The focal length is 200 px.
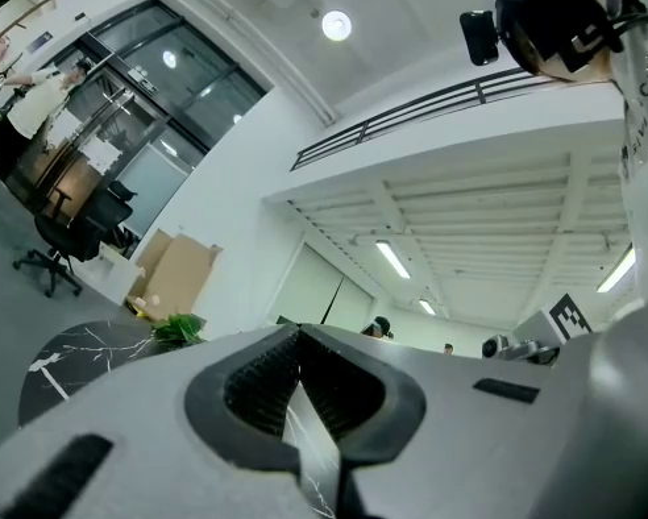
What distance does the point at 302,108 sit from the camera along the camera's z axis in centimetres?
360.2

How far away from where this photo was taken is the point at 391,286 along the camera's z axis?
539.8 cm

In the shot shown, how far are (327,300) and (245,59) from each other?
223.01 inches

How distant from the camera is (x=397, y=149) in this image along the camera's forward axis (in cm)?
164.5

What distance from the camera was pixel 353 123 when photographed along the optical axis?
317.0 cm

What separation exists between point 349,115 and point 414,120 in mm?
2129

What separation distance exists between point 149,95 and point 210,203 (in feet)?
7.253

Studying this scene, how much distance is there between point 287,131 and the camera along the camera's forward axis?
3429mm

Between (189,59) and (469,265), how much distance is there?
247.33 inches

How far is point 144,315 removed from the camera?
191.1 centimetres

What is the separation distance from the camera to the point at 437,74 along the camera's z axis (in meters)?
2.293

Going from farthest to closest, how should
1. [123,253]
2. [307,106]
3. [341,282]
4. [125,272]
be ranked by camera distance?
[341,282] → [307,106] → [123,253] → [125,272]

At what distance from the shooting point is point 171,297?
88.30 inches

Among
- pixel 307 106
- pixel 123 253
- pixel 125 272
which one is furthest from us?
pixel 307 106

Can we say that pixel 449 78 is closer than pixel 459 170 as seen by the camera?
No

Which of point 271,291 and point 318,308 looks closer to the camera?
point 271,291

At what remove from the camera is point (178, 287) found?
7.639ft

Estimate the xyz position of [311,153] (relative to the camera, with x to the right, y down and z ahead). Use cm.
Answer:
(-20.0, -197.5, 337.2)

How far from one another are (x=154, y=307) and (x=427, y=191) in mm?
3656

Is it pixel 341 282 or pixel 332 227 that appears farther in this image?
pixel 341 282

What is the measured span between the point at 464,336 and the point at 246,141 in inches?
273.10

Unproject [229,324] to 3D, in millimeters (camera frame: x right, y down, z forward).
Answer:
(-1526, 1127, 3060)

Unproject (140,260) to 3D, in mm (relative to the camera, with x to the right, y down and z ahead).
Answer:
(-2483, 101, 2066)
